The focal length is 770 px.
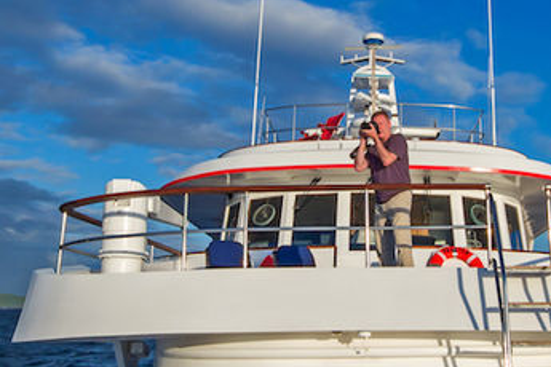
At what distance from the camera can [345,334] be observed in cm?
526

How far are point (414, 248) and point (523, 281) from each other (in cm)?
157

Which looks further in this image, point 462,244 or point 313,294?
point 462,244

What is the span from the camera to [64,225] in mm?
6347

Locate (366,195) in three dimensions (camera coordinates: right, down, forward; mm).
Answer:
(667, 91, 5535)

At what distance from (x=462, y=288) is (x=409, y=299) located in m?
0.36

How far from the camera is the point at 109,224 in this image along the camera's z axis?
6030 mm

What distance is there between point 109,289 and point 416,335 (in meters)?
2.15

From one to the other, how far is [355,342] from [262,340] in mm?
653

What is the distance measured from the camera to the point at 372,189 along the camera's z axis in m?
5.14

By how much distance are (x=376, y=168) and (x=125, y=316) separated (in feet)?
7.35

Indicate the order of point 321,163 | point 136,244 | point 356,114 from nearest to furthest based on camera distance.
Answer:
point 136,244 < point 321,163 < point 356,114

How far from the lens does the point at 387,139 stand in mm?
6060

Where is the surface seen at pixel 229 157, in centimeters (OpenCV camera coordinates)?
(-45, -26, 779)

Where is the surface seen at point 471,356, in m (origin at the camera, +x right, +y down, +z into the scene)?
(1.38, 1.22, 5.27)

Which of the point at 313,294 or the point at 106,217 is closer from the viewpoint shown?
the point at 313,294

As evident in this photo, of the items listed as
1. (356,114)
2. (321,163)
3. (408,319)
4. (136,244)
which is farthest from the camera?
(356,114)

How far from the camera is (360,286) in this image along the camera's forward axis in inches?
196

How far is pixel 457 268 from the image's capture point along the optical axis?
4.96m

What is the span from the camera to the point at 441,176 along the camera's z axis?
7.36 meters

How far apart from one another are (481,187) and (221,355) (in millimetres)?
2174

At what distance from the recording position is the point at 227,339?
18.1 ft

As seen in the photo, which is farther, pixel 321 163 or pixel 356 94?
pixel 356 94
